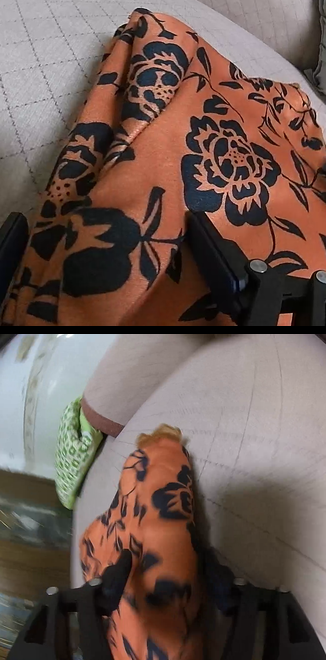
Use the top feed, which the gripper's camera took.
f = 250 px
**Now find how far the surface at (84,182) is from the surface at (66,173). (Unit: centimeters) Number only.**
1.0

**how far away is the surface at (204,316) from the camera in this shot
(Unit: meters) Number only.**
0.088

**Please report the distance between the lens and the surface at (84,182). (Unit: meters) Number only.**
0.113

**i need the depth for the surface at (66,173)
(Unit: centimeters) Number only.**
11.2

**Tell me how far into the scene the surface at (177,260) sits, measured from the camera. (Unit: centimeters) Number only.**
10.2

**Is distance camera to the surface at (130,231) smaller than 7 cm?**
no

